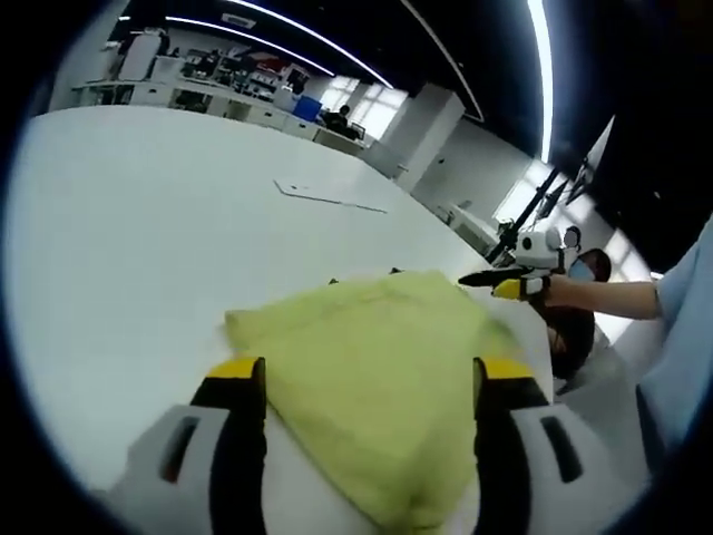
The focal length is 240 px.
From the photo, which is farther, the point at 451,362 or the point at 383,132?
the point at 383,132

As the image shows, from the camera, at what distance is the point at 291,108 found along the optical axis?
2.093m

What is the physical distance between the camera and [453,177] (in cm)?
446.7

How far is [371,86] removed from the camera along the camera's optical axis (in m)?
4.944

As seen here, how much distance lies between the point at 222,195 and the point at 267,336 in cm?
21.8

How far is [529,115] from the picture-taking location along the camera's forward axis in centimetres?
256.4

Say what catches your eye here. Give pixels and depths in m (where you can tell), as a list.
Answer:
- yellow-green garment (379, 346): 0.200 m
- thin flat white sheet (329, 195): 0.457 m
- white table (145, 234)

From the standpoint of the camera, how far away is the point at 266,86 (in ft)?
14.376

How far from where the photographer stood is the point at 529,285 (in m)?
0.274

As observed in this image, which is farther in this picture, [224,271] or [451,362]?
[451,362]

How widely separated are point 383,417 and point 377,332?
8.2 cm

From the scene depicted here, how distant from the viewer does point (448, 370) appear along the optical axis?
221mm

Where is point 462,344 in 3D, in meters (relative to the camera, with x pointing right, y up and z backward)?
(0.122, -0.104, -0.268)

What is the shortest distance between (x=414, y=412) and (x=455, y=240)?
688mm

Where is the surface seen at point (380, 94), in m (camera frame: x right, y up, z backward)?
(0.350, 4.307, -4.865)

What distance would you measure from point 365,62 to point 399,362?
19.109 feet

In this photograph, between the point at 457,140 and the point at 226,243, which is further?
the point at 457,140

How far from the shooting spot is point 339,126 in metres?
2.613
